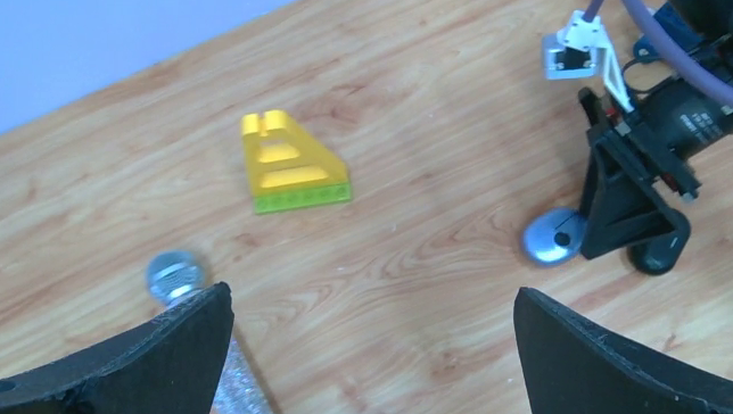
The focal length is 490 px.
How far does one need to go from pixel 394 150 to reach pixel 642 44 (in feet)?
0.894

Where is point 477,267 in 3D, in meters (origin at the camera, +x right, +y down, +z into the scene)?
(0.104, 0.057, 0.457)

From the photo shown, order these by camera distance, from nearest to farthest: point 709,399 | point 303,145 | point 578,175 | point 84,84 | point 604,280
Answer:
point 709,399 → point 303,145 → point 604,280 → point 578,175 → point 84,84

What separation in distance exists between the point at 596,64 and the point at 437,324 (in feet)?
0.818

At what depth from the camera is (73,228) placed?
0.513 m

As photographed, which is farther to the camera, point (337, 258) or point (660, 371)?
point (337, 258)

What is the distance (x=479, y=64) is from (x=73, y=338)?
1.621 feet

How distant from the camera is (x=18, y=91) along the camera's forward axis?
1.725 ft

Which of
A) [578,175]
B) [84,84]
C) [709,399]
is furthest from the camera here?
[84,84]

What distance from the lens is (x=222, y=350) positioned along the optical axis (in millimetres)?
139

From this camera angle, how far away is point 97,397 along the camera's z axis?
75mm

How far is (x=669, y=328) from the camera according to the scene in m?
0.422

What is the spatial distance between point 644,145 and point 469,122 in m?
0.194

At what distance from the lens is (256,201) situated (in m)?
0.492

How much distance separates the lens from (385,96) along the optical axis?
0.526 m

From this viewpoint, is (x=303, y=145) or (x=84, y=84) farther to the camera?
(x=84, y=84)

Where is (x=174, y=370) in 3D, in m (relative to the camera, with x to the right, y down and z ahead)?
(-0.041, 0.035, 0.104)

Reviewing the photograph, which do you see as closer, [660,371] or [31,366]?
[660,371]

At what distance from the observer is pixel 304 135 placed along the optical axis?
40.4 cm

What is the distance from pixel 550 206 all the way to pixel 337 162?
8.17 inches

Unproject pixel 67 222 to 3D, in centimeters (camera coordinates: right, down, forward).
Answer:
(-31.1, 1.6, 51.5)

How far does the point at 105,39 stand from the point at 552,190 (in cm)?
47.6

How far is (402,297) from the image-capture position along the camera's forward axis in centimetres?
45.5
